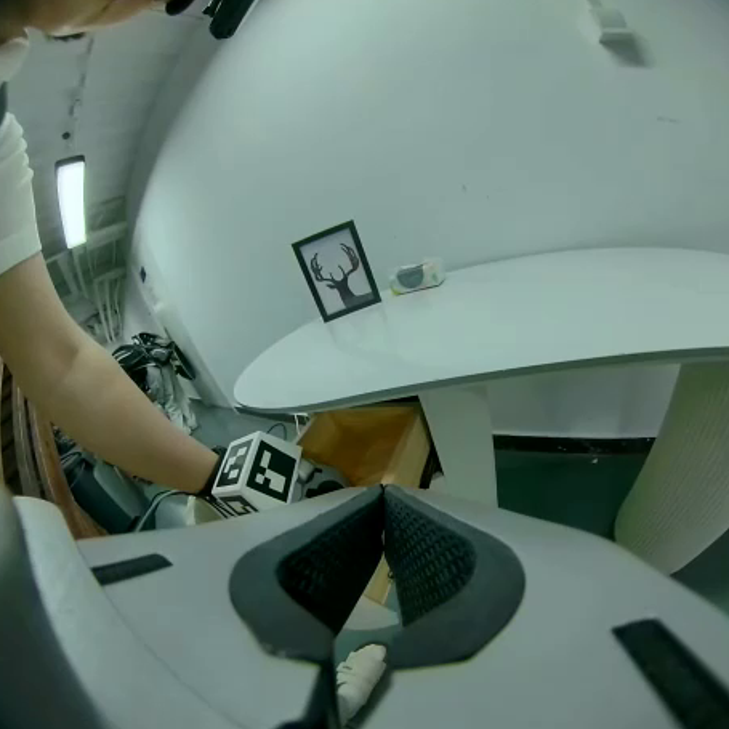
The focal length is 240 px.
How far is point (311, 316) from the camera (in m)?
1.061
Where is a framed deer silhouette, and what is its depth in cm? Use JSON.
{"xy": [337, 271], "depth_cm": 54.2}
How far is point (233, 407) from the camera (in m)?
2.346
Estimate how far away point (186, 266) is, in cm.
138.2
